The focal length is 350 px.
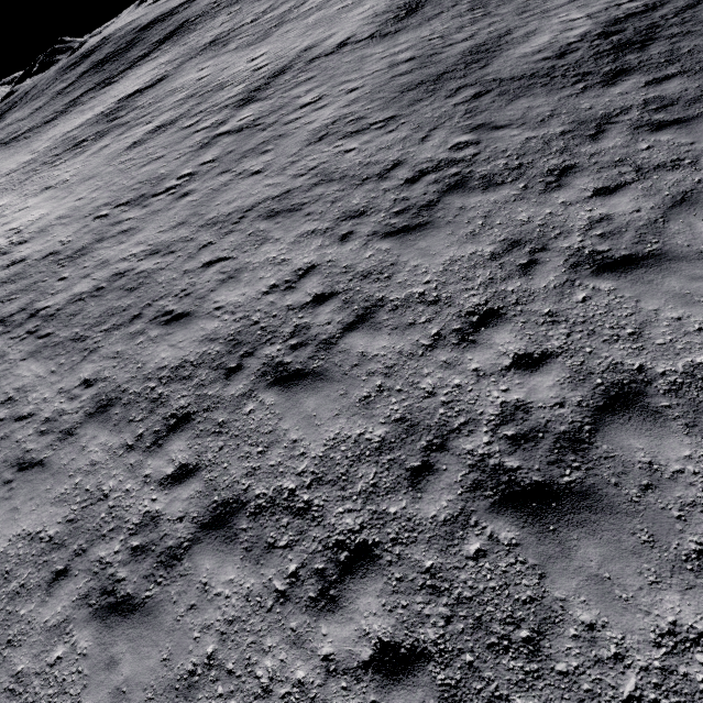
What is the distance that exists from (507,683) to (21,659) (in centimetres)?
641

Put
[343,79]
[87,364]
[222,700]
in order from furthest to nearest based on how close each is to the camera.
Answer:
[343,79], [87,364], [222,700]

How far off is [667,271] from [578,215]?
6.10 feet

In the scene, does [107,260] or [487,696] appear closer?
[487,696]

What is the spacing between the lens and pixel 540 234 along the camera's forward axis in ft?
21.5

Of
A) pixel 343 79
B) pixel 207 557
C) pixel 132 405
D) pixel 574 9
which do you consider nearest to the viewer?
pixel 207 557

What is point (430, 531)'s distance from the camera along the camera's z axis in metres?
4.38

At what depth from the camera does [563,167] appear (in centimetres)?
738

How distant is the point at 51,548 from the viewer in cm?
579

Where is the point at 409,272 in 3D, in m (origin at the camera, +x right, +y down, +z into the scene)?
(1.17, -1.59, 7.06)

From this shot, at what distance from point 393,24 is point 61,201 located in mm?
18947

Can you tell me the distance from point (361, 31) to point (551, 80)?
43.5 feet

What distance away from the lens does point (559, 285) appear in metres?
5.82

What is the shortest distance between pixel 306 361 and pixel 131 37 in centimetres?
7648

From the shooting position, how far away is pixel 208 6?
46.4m

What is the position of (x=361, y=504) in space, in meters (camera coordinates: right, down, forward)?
(0.14, 2.09, 4.81)

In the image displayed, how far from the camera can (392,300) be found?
6.76 meters

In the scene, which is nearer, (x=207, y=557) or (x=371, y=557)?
(x=371, y=557)

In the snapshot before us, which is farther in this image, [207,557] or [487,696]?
[207,557]

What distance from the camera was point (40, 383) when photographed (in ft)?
28.3

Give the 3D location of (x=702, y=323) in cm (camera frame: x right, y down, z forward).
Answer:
(476, -37, 478)

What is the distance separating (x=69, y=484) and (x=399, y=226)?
8.36 m

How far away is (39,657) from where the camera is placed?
4.89 m
